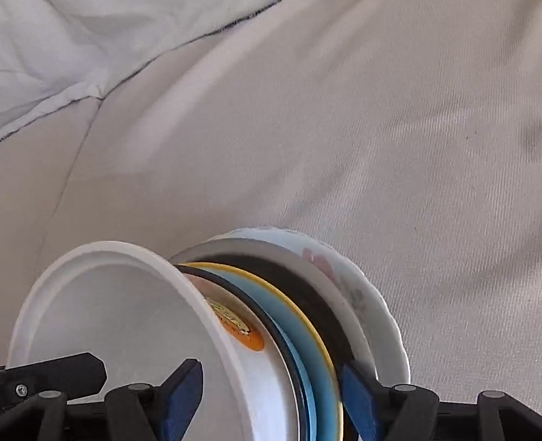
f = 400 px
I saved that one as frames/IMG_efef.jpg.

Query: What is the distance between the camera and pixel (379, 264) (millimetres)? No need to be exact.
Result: Approximately 234 millimetres
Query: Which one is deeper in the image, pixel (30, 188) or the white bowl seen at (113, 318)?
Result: Pixel (30, 188)
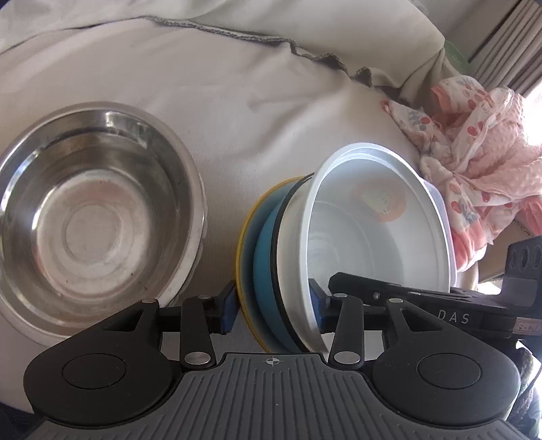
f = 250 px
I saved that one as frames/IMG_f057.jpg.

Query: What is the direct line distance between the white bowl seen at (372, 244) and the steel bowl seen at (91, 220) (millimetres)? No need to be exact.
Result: Approximately 219 millimetres
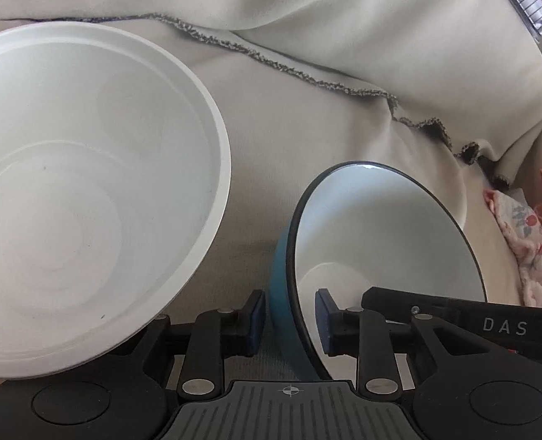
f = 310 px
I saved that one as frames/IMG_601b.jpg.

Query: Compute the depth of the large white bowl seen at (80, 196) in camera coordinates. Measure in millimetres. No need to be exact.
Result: Approximately 150 millimetres
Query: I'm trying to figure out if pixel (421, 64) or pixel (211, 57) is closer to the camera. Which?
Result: Pixel (211, 57)
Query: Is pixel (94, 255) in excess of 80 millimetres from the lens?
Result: Yes
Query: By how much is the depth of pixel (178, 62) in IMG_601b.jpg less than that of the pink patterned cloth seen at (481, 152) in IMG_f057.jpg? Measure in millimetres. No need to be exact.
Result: 262 millimetres
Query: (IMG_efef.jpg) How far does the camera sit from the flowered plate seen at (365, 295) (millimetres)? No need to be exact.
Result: Approximately 155 millimetres
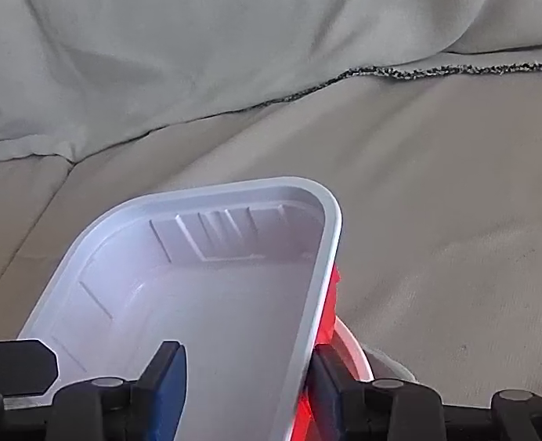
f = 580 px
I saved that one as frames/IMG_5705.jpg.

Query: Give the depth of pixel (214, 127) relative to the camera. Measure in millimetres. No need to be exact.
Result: Approximately 590 millimetres
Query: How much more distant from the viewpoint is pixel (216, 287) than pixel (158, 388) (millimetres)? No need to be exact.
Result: Approximately 106 millimetres
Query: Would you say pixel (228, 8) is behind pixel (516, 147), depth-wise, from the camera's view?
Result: Yes
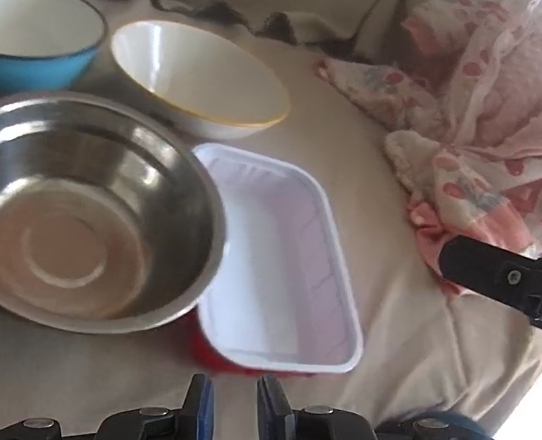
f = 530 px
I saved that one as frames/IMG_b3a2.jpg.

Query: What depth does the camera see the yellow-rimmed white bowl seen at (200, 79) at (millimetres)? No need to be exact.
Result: Approximately 458 millimetres
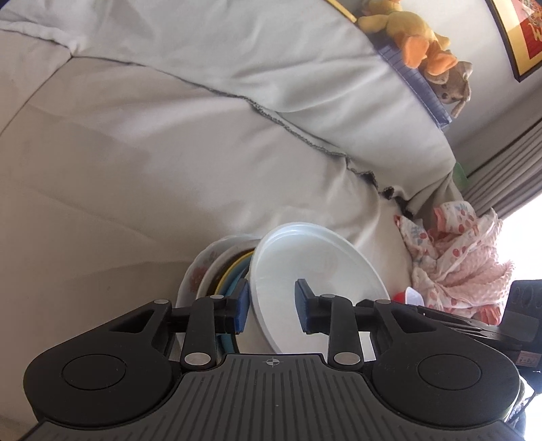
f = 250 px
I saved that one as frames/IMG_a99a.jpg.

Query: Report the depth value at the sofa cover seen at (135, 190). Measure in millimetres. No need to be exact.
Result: Approximately 260 millimetres
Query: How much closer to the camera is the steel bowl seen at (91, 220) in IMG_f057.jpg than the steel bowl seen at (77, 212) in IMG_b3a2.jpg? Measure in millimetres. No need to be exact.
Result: 163 millimetres
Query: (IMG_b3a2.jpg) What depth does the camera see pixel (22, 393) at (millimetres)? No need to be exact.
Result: Approximately 240 millimetres
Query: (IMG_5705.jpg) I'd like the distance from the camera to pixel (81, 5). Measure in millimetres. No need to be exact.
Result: Approximately 623 millimetres
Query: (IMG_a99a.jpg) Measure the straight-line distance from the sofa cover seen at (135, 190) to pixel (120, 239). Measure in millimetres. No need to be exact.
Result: Approximately 62 millimetres
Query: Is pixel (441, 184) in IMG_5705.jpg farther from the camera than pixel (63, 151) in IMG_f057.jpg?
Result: Yes
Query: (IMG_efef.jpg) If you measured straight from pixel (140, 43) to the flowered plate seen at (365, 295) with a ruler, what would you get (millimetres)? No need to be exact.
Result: Approximately 539 millimetres
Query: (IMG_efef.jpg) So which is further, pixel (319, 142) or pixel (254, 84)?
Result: Pixel (254, 84)
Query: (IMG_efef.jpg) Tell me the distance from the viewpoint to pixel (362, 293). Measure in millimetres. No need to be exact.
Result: Approximately 155 millimetres
